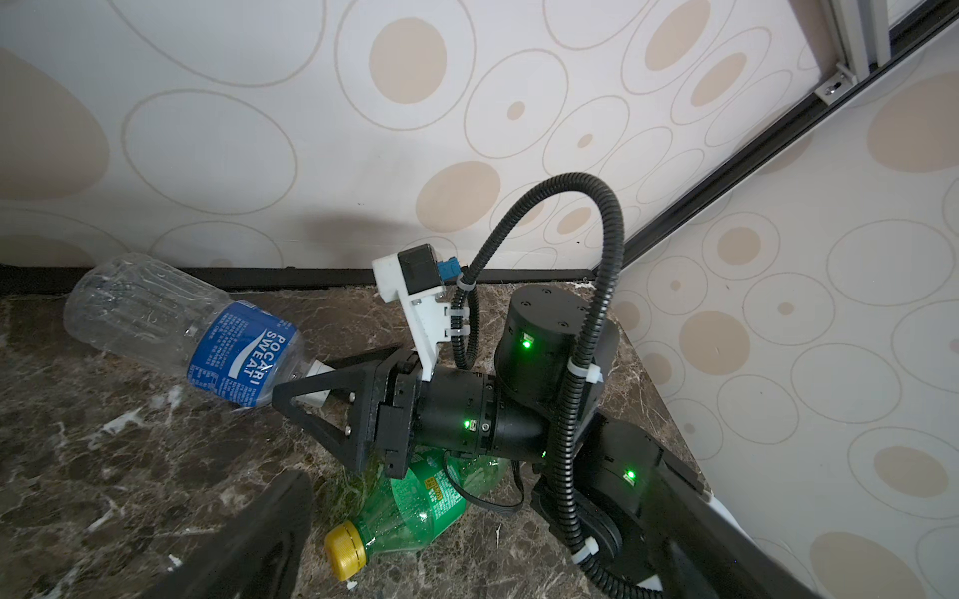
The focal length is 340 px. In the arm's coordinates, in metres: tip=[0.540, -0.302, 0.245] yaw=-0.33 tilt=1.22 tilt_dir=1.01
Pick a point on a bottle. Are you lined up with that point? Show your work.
Bottle: pixel (155, 317)
Spot straight below the gripper: (307, 556)
Error right in the image: about -0.137 m
Error up in the image: about 0.111 m
Image right, in the arm's axes = (cos(yaw), sin(yaw)) = (cos(-0.33), sin(-0.33)) = (0.946, -0.324)
Image up, in the arm's axes = (-sin(yaw), cos(yaw)) = (0.324, 0.946)
Move = error right * image right + error up * image up = -0.137 * (0.946, -0.324) + 0.111 * (0.324, 0.946) = (-0.094, 0.149) m
Goal = tip + move = (0.540, -0.302) + (-0.094, 0.149) = (0.446, -0.153) m
Length of the move = sqrt((-0.094)^2 + 0.149^2) = 0.176 m
Lined up (within 0.02 m)? 0.176 >= 0.02, so no
